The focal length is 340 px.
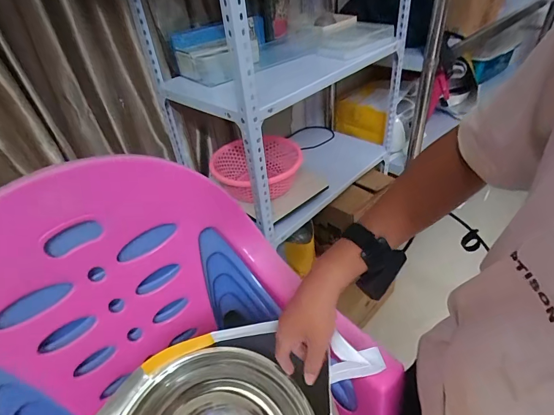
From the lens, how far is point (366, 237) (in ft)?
1.33

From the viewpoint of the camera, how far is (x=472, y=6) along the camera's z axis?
123.8 cm

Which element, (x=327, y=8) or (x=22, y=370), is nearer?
(x=22, y=370)

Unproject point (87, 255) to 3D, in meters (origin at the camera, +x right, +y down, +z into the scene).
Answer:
(-0.321, 0.081, 0.556)

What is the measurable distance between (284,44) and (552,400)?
101.3 cm

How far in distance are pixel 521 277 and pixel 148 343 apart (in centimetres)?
62.2

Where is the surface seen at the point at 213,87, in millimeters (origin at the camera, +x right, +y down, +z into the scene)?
(-172, -321, 897)

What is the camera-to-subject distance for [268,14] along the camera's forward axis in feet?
3.38

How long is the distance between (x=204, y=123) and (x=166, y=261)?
0.64 metres

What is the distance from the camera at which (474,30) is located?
4.375ft

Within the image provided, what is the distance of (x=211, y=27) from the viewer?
966mm

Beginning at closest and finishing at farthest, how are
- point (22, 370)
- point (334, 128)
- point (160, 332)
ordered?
point (22, 370) < point (160, 332) < point (334, 128)

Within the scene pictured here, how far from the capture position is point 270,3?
40.16 inches

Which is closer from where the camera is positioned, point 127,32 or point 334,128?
point 127,32

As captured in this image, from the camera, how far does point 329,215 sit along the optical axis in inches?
47.31

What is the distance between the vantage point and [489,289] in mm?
301

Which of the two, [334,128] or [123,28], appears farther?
[334,128]

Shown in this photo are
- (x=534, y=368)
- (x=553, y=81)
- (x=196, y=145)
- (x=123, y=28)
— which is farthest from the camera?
(x=196, y=145)

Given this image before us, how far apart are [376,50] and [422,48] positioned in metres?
0.28

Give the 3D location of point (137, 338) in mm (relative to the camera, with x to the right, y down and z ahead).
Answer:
(-270, 251, 636)

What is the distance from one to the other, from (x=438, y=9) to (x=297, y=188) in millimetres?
704

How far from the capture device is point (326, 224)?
1.21 metres

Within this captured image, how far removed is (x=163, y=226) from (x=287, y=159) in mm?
666
